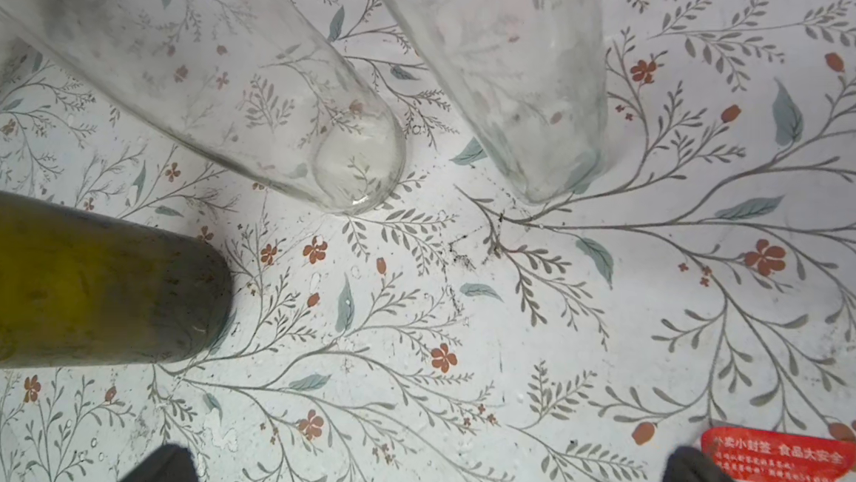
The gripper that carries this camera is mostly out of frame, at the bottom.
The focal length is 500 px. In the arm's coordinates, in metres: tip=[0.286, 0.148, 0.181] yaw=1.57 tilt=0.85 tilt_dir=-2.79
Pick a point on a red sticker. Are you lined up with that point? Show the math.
Red sticker: pixel (770, 460)
Going straight down, the gripper lands at: (557, 415)
Offset right in the picture ≈ 0.089 m
Offset up in the picture ≈ -0.014 m
Picture right, in the arm's axes = (cos(yaw), sin(yaw)) = (cos(1.57), sin(1.57)) = (0.001, 1.000)
Picture up, in the arm's axes = (-sin(yaw), cos(yaw)) = (-1.000, 0.001)
Move = offset right × picture right + offset up × picture up = 0.089 × (0.001, 1.000) + (-0.014) × (-1.000, 0.001) = (0.014, 0.089) m
Goal = tip + move = (0.286, 0.148) + (0.014, 0.089) = (0.300, 0.237) m
Distance to move = √(0.014² + 0.089²) = 0.090 m
Lined up (within 0.02 m)? 0.090 ≥ 0.02, so no
